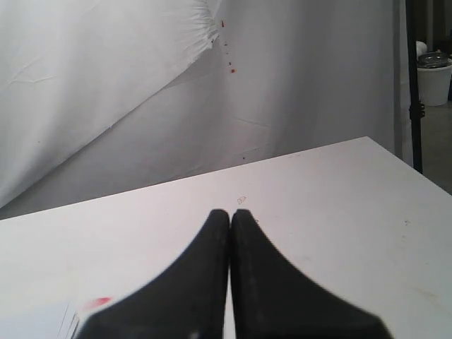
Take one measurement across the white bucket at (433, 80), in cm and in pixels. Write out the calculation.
True size ≈ 25.6 cm
Edge pixels: (434, 68), (434, 105)
Size in the image = 105 - 68 = 37 px
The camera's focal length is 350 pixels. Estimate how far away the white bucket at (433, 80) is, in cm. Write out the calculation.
Distance = focal length * true size / size in the image = 350 * 25.6 / 37 = 242.2 cm
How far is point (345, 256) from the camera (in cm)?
41.5
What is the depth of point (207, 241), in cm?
9.1
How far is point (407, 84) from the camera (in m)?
0.967
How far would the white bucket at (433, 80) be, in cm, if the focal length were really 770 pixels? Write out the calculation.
Distance = focal length * true size / size in the image = 770 * 25.6 / 37 = 532.8 cm
